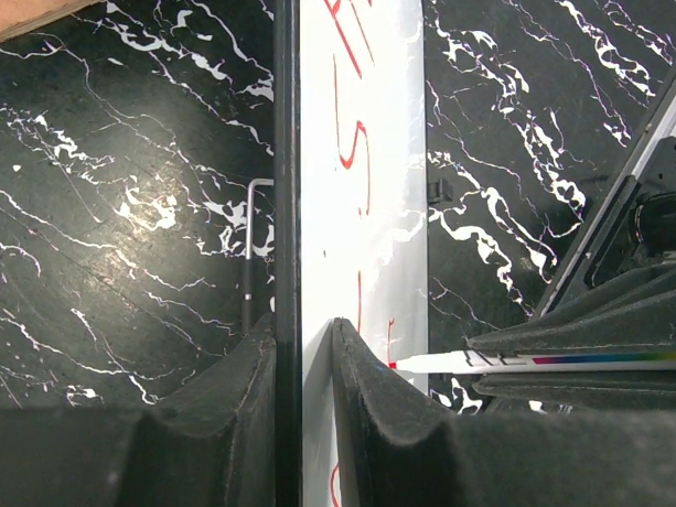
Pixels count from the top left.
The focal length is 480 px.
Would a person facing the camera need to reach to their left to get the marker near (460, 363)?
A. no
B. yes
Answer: B
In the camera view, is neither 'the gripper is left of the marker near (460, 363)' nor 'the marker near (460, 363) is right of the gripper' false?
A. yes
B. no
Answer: A
